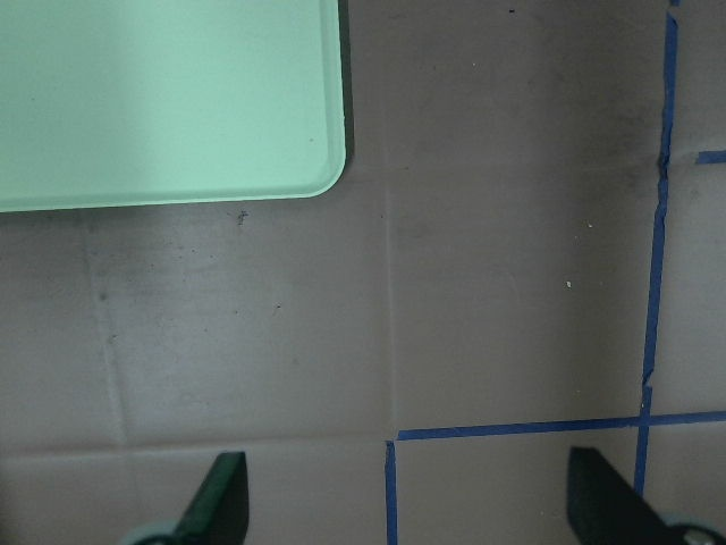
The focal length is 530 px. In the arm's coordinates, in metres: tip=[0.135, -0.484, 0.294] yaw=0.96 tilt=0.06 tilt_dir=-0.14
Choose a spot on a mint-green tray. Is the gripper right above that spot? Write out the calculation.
Mint-green tray: pixel (137, 101)
Where the gripper would land: (373, 288)
Offset right in the picture ≈ -0.181 m
Offset up in the picture ≈ 0.157 m
Picture right, in the arm's axes = (cos(yaw), sin(yaw)) = (cos(0.96), sin(0.96)) = (0.574, 0.819)
Picture up, in the arm's axes = (-sin(yaw), cos(yaw)) = (-0.819, 0.574)
Move = offset right × picture right + offset up × picture up = -0.181 × (0.574, 0.819) + 0.157 × (-0.819, 0.574) = (-0.232, -0.058) m
New position = tip + move = (0.135, -0.484) + (-0.232, -0.058) = (-0.097, -0.542) m
Length of the move = √((-0.232)² + (-0.058)²) = 0.239 m
Lined up (within 0.02 m)? 0.239 ≥ 0.02, so no
